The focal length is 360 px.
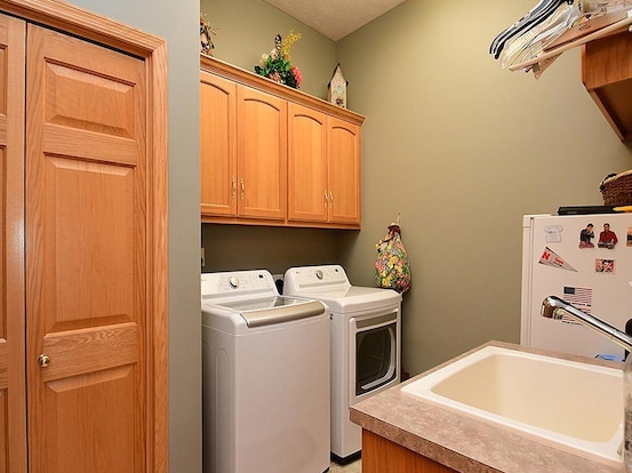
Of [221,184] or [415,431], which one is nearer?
[415,431]

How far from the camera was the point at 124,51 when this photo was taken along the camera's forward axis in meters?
1.45

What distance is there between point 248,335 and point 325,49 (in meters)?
2.61

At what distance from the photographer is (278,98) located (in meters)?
2.45

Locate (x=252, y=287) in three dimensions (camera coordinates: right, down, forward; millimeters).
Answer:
(-416, 333, 2338)

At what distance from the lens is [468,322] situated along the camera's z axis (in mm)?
2378

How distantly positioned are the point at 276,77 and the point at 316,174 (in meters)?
0.72

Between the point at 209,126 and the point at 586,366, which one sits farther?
the point at 209,126

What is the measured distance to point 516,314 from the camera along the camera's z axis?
2.17 m

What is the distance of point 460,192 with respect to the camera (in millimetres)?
2436

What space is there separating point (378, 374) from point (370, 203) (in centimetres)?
133

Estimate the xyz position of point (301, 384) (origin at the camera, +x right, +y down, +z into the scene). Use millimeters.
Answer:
(-77, 773, 1860)

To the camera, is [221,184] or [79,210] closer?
[79,210]

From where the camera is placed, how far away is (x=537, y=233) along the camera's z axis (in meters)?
1.62

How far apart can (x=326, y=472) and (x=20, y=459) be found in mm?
1472

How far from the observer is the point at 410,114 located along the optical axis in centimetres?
269

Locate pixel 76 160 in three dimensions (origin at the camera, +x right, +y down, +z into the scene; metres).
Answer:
(-0.89, -0.28, 1.35)

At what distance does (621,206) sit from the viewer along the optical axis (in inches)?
58.5

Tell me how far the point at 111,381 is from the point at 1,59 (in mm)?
1192

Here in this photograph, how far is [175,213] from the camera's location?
1543 millimetres

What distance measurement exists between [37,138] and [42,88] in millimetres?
180

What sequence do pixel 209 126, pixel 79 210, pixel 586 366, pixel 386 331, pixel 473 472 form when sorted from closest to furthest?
pixel 473 472, pixel 586 366, pixel 79 210, pixel 209 126, pixel 386 331

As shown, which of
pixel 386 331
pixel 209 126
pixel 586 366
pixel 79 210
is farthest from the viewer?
pixel 386 331
